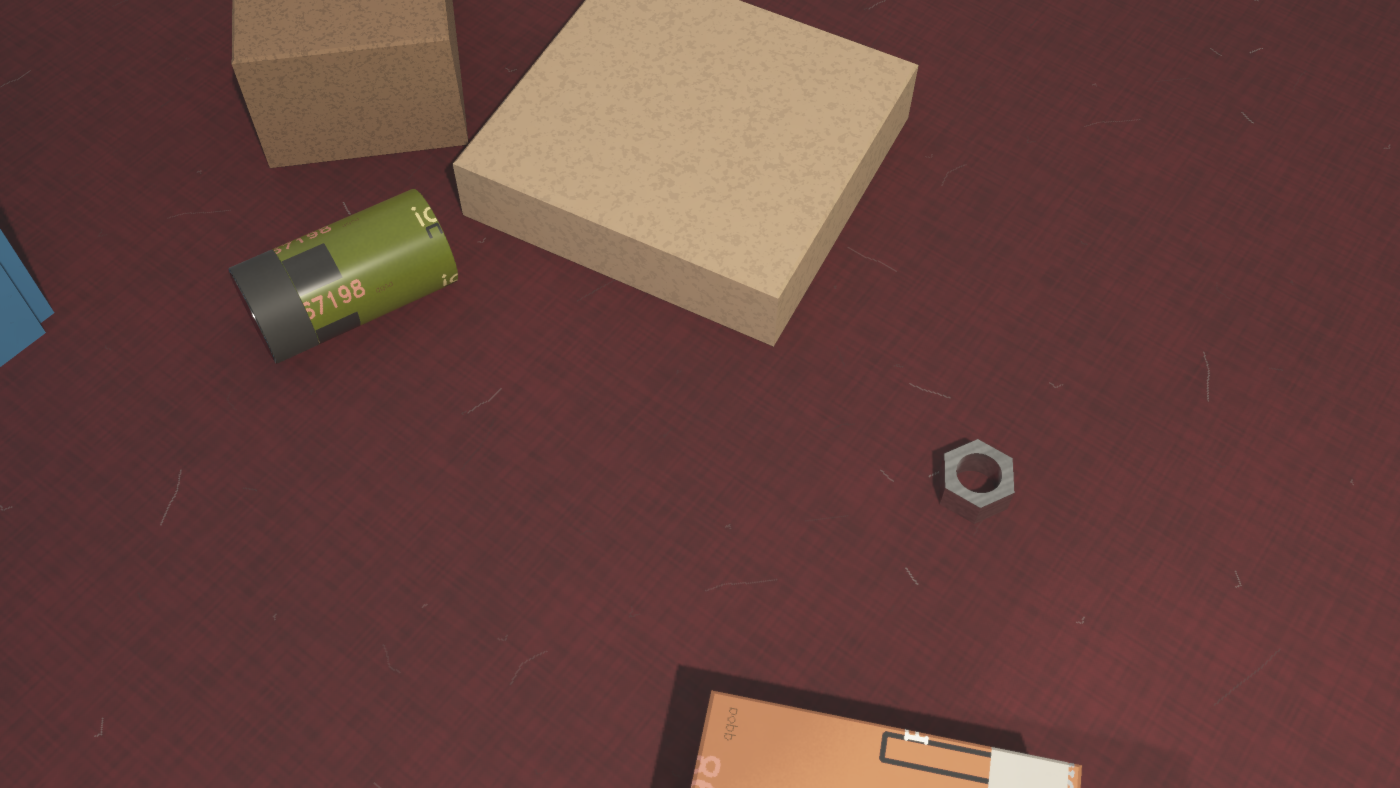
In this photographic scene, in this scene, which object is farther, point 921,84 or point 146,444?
point 921,84

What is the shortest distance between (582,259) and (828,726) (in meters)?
0.149

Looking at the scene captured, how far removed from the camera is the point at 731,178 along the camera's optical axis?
357 mm

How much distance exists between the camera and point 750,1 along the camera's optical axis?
425mm

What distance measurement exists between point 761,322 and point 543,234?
0.208 feet

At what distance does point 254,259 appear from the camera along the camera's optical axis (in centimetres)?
33.9

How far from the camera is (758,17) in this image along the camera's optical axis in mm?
389

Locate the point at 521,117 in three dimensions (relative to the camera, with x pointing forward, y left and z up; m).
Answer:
(0.368, 0.047, 0.073)

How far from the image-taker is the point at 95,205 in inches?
14.90

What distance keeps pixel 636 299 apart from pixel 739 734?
133mm

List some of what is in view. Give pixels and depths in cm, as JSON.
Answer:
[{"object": "battery", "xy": [345, 274], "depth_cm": 33.8}]

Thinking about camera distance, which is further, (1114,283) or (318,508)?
(1114,283)

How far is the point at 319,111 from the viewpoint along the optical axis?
37.1cm

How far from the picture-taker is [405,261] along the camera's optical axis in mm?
343

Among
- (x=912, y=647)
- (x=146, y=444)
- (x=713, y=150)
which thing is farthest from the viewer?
(x=713, y=150)

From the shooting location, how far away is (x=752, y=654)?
1.021ft

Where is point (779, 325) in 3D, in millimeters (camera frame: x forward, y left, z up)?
(352, -20, 17)

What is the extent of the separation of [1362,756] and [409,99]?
11.03 inches
